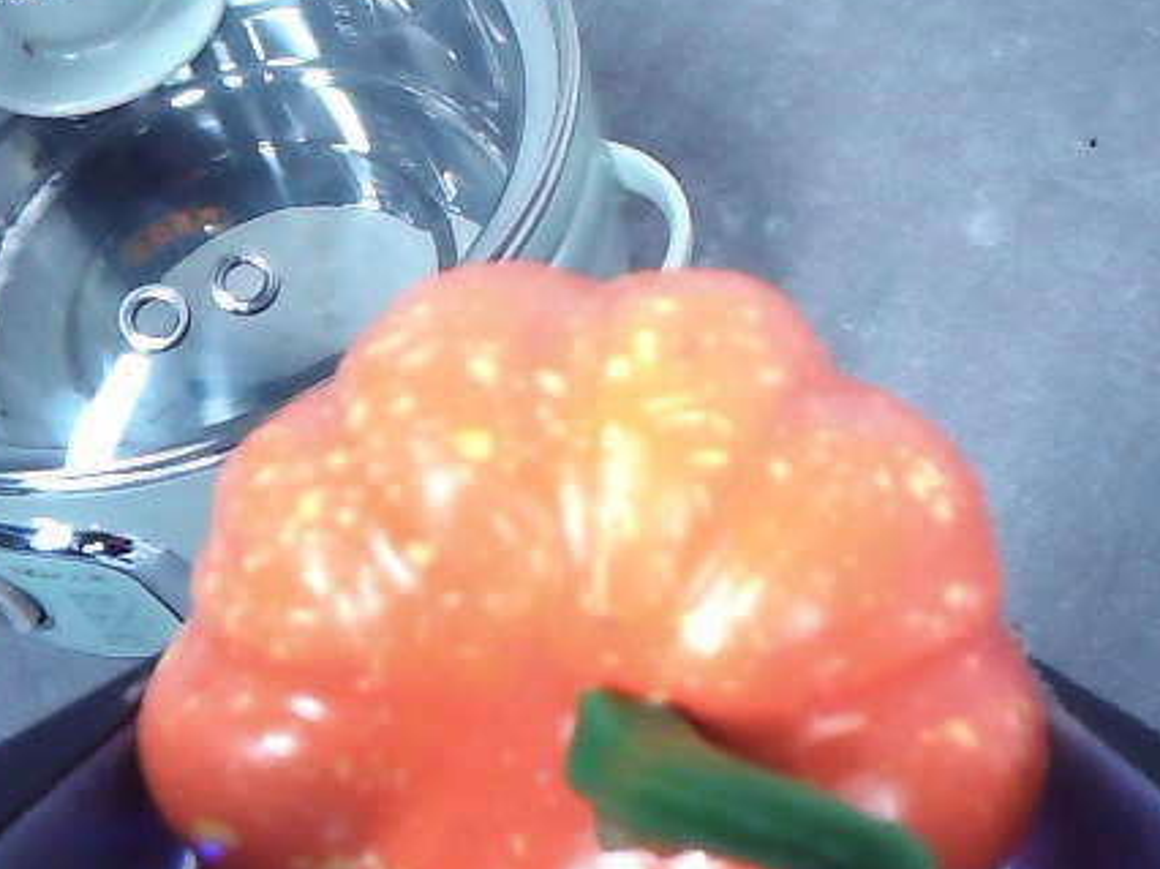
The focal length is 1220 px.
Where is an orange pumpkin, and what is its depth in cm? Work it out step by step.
Pixel: (603, 521)
Edge pixels: (153, 679), (1033, 679)
Size in the image = 1033 − 153 = 880 px
Physical size ≈ 7.5 cm
Distance = focal length × physical size ÷ size in the image = 1220 × 7.5 ÷ 880 = 10.4 cm
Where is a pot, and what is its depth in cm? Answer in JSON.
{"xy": [4, 567], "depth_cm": 31.2}
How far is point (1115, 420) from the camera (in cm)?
41.1
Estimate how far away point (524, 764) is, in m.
0.10
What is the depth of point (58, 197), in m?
0.43
